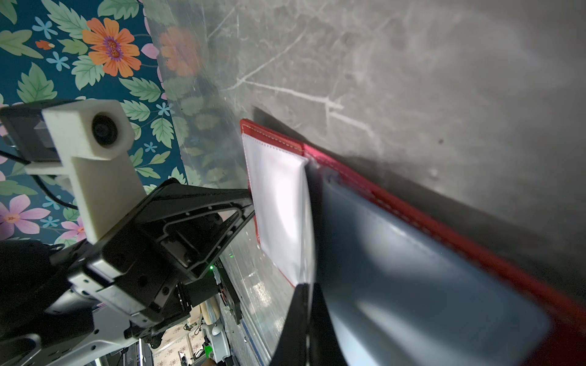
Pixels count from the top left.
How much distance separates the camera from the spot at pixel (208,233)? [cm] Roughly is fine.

17 cm

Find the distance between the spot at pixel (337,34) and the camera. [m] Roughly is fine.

0.07 m

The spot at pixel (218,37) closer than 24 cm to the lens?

yes

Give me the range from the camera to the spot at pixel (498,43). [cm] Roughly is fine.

4 cm

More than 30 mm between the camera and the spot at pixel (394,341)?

yes

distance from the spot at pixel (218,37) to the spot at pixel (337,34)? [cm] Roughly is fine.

12 cm

